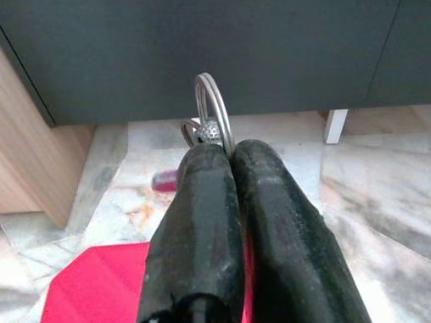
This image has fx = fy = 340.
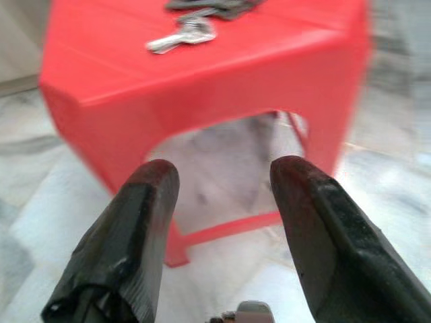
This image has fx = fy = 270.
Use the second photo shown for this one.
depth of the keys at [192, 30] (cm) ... 19.0
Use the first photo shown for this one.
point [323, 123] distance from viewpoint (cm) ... 112.6
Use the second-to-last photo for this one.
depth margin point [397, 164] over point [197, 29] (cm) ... 31.8
